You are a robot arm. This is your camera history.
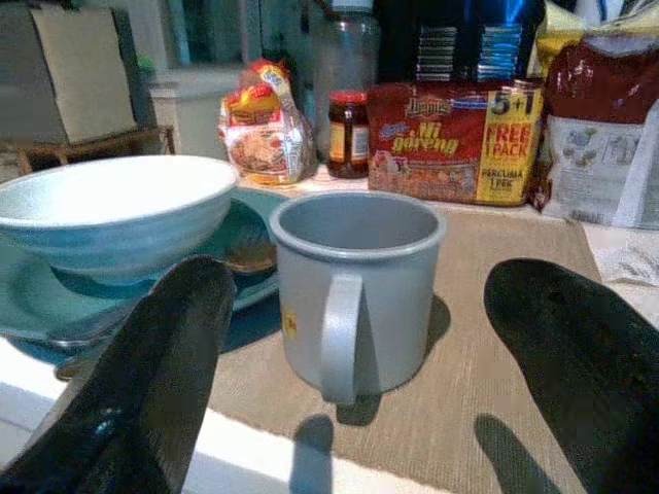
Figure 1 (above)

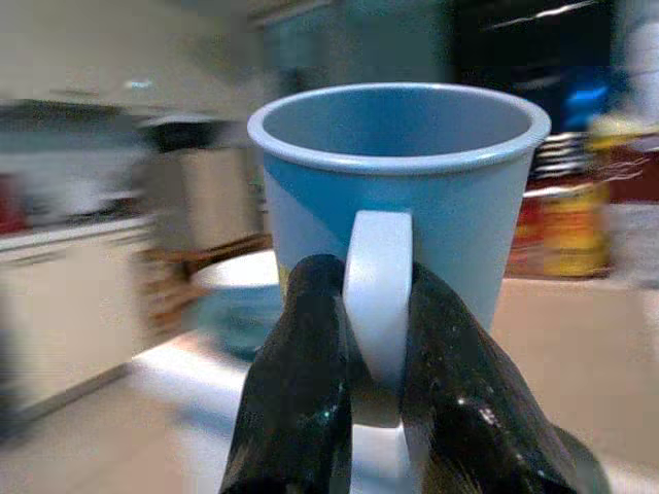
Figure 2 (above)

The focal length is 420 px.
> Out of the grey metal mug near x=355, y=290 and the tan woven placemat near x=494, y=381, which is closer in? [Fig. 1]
The grey metal mug.
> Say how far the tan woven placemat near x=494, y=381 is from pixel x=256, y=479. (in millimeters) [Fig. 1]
118 mm.
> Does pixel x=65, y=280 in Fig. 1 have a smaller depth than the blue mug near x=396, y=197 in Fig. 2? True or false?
False.
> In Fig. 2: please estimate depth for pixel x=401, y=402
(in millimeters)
78 mm.
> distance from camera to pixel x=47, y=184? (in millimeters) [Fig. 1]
298 mm.
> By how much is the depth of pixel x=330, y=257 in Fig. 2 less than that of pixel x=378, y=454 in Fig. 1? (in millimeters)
74 mm.
